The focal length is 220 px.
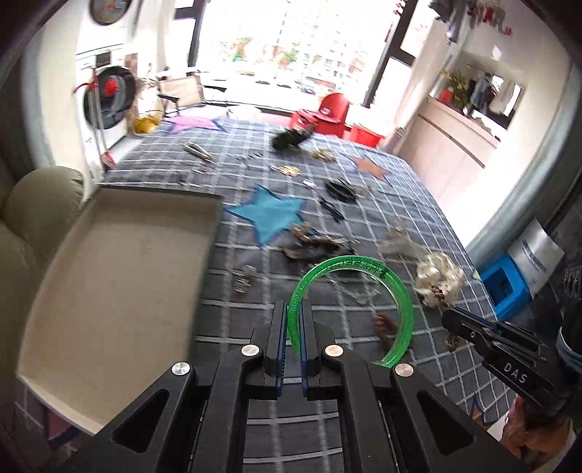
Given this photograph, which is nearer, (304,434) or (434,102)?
(304,434)

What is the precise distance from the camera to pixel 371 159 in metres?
0.568

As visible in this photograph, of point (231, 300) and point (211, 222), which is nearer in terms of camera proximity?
point (231, 300)

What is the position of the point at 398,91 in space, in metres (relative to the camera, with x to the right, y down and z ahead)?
(1.001, -1.508, 1.578)

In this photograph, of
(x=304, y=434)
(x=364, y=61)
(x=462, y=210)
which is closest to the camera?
(x=304, y=434)

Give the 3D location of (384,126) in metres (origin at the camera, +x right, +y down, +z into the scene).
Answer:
(0.844, -1.134, 1.737)

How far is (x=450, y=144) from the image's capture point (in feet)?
4.367

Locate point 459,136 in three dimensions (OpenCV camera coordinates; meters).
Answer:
(1.285, -0.874, 1.220)

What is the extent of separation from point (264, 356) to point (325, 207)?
1.010ft

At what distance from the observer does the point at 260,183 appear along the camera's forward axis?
1.193 feet

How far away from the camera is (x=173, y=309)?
195mm

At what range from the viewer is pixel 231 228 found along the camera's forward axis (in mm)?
286

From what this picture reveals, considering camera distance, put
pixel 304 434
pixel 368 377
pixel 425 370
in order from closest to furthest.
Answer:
pixel 368 377
pixel 304 434
pixel 425 370

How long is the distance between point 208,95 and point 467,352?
201.3 cm

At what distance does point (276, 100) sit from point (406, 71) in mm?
1328

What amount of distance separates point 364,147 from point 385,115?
169.7 centimetres

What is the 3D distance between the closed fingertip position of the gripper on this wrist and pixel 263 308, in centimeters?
10.4

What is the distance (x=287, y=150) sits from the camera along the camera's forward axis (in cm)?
47.3

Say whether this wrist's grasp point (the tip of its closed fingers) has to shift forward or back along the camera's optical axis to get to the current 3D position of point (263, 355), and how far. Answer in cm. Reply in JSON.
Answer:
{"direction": "back", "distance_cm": 5.3}

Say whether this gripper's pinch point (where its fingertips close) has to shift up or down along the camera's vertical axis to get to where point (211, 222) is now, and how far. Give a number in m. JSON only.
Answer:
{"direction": "up", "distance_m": 0.069}

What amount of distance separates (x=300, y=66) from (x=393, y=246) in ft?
6.886

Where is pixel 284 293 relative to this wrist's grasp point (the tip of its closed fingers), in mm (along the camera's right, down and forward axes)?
(-9, 13, 113)

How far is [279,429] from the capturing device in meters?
0.150

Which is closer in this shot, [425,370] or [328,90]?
[425,370]

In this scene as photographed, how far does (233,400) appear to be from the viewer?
5.3 cm

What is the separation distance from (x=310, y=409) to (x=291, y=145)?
51.3 cm

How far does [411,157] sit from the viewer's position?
6.037ft
